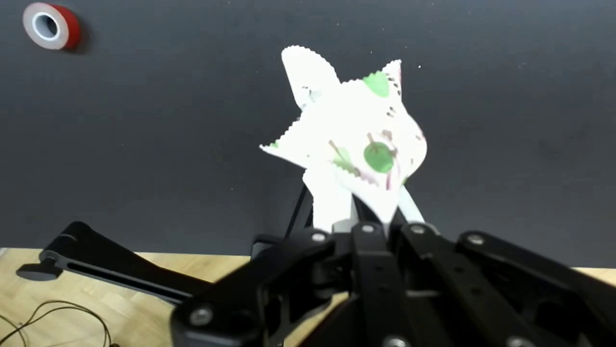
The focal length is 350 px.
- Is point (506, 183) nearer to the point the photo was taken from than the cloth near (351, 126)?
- no
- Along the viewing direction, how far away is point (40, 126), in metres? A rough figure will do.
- 0.50 metres
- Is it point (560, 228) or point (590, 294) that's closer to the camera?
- point (590, 294)
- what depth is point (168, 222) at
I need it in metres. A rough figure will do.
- 0.58 metres
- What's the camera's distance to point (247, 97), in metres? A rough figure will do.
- 0.49 metres
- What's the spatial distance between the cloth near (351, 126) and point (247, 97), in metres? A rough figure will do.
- 0.35 metres
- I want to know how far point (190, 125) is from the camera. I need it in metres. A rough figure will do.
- 0.50 metres
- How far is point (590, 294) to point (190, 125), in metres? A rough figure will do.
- 0.49 metres
